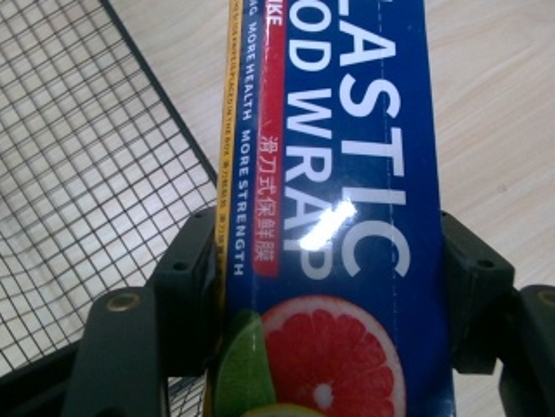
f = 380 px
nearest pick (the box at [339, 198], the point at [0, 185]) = box at [339, 198]
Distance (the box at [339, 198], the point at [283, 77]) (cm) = 3.2
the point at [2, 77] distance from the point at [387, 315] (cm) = 30.3
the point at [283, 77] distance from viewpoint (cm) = 9.0
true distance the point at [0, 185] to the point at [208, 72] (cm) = 16.3
